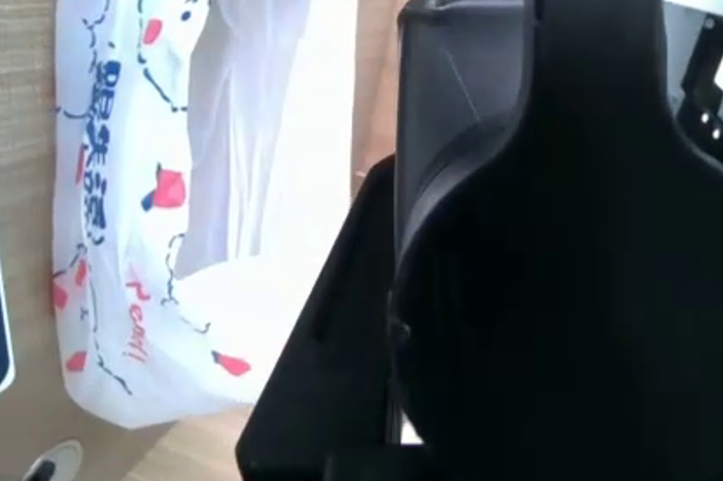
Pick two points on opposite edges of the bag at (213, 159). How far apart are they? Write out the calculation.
Real size ≈ 20.6 cm
Edges: (58, 157), (348, 161)
Apparent size = √((348 − 58)² + (161 − 157)²) = 290 px
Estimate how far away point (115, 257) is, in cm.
31.2
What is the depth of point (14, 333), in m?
0.350
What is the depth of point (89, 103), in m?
0.295
